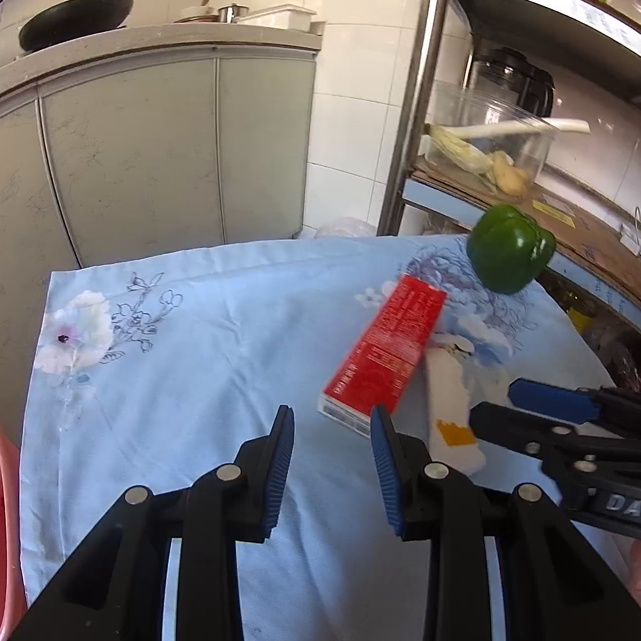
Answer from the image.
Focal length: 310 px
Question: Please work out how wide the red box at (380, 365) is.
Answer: 39 millimeters.

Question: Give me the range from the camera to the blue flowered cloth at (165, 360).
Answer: 193 millimeters.

